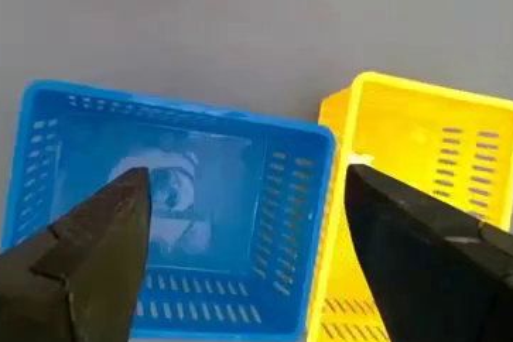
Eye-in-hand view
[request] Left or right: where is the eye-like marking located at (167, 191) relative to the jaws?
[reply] left
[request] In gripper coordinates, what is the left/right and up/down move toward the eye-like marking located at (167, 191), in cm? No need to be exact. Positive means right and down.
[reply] (-3, 8)
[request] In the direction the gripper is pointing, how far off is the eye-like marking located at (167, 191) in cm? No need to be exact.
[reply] 14
